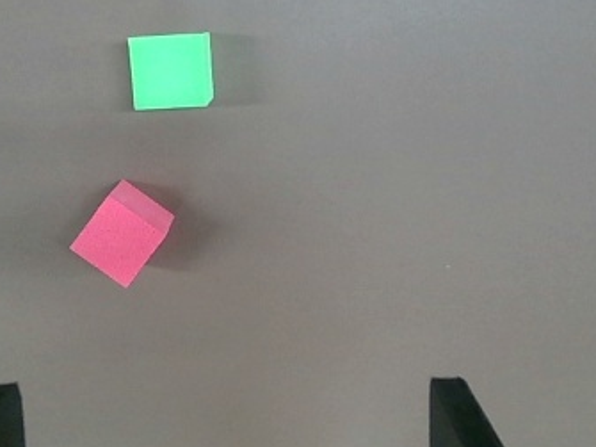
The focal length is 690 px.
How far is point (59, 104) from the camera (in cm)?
62.9
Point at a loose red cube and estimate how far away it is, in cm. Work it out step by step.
Position in the image: (121, 232)
Edge pixels: (98, 268), (150, 198)
Apparent size = √((150 − 98)² + (268 − 198)²) = 87 px
Real size ≈ 7.6 cm
Distance = focal length × real size ÷ apparent size = 690 × 7.6 ÷ 87 = 60.3 cm
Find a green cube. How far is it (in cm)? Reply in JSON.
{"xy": [171, 73], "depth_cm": 56.6}
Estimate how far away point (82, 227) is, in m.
0.65
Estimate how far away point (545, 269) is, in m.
0.65
